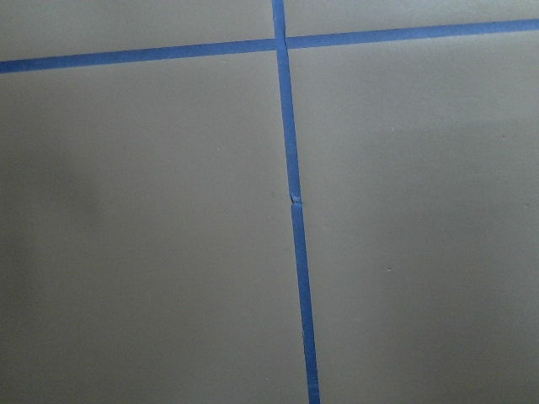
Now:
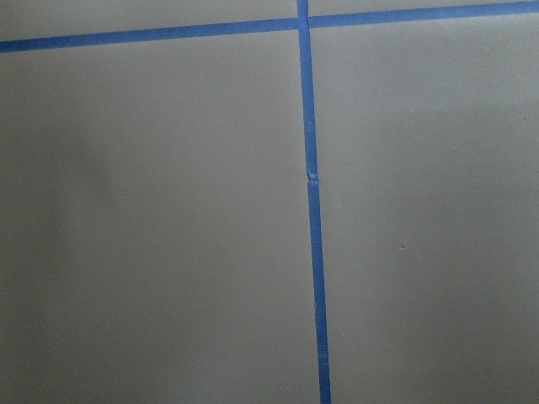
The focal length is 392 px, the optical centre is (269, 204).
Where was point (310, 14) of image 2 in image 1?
[288, 35]
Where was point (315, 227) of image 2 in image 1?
[300, 251]
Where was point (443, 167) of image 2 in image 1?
[426, 185]
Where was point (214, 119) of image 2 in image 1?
[192, 143]
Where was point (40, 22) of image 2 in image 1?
[4, 44]
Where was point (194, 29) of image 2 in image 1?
[169, 50]
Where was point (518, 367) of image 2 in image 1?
[510, 386]
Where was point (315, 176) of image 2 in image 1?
[298, 198]
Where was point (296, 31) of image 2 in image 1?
[274, 52]
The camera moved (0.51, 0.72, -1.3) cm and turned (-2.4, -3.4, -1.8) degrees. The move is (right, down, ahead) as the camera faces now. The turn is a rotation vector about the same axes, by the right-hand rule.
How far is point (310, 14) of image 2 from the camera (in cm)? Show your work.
In image 1: (288, 35)
Lens distortion: small
Corrected for the turn = (288, 35) rotated by (2.4, 3.4, 1.8) degrees = (318, 15)
Shift in x = 318 - 310 = 8 px, too small to triangulate
Depth by eye: about 33.9 cm
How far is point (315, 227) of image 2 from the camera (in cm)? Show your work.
In image 1: (300, 251)
Lens distortion: small
Corrected for the turn = (300, 251) rotated by (2.4, 3.4, 1.8) degrees = (322, 236)
Shift in y = 236 - 227 = 9 px, too small to triangulate
Depth by eye: about 35.4 cm
